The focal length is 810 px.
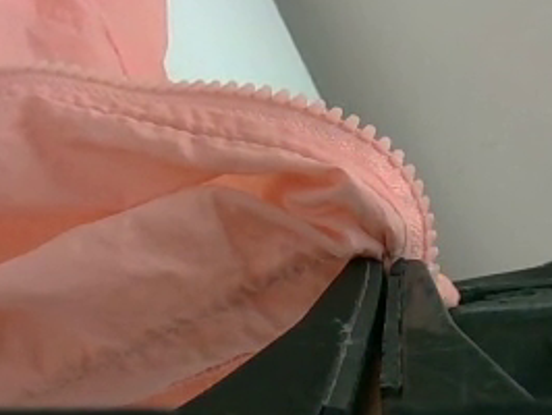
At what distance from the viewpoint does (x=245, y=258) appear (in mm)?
156

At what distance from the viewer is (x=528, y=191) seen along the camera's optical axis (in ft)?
2.540

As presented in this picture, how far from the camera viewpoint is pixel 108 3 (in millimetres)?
465

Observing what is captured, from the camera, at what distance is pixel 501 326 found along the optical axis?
19.0cm

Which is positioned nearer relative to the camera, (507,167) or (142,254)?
(142,254)

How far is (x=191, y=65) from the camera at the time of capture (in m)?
0.615

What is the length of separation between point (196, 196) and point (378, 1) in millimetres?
727

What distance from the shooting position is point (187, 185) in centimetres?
16.0

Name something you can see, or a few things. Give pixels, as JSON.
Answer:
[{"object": "zipper teeth", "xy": [370, 137]}]

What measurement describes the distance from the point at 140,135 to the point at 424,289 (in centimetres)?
6.5

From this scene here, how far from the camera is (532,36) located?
75.8 cm

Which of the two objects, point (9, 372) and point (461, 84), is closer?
point (9, 372)

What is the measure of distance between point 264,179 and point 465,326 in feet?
0.218

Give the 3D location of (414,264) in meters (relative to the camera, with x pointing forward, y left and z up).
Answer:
(0.136, -0.023, -0.010)

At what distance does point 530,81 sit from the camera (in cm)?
76.3

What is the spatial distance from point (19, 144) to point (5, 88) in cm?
1.2

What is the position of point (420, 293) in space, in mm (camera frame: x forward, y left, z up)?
(119, -21, -13)

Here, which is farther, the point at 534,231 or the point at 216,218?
the point at 534,231
